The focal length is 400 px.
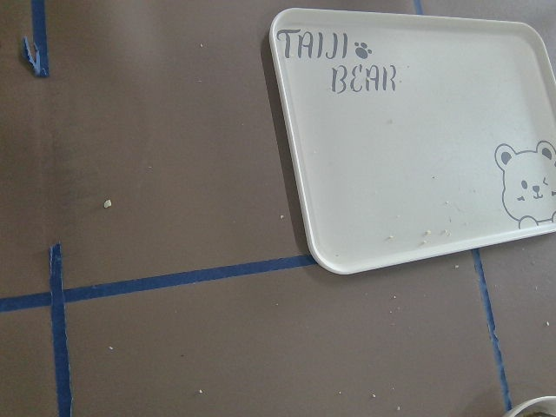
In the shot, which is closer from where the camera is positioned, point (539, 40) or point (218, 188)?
point (218, 188)

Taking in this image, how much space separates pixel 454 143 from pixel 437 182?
5.4cm

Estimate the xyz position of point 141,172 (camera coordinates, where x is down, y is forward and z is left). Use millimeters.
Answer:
(-32, 333, 113)

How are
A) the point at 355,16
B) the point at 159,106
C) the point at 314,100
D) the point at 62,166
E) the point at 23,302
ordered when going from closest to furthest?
the point at 23,302 → the point at 62,166 → the point at 159,106 → the point at 314,100 → the point at 355,16

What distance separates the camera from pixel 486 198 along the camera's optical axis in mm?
448

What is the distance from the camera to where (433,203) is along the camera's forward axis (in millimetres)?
423

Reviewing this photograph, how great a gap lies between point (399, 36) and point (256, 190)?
250 mm

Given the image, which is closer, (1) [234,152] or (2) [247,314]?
(2) [247,314]

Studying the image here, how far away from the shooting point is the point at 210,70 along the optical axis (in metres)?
0.370

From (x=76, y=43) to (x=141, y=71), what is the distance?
2.16 inches

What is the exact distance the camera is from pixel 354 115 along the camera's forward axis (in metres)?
0.410

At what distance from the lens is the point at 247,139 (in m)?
0.369

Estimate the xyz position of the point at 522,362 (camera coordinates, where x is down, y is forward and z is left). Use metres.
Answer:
(0.161, 0.426, -0.259)

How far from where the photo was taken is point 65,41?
332mm

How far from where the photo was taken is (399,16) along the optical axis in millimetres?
447

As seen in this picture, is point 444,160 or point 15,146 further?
point 444,160

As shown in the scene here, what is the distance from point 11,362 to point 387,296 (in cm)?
31.0

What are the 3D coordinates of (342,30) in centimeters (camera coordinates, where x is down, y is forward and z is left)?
(-19.0, 42.5, -6.8)

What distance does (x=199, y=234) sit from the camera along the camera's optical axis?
339mm

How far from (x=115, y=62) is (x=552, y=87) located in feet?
1.702

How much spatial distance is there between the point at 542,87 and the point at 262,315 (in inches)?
18.14

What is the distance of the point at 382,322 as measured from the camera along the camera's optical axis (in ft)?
1.247

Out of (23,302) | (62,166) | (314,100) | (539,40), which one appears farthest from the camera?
(539,40)
